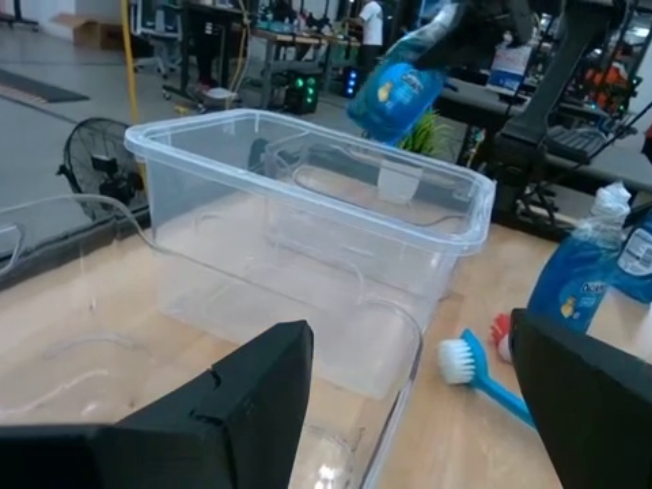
the surface at (237, 21) depth estimate	391 cm
which nearer the surface at (246, 213) vs the surface at (10, 275)	the surface at (246, 213)
nearer to lens (the surface at (93, 42) / the surface at (6, 64))	the surface at (6, 64)
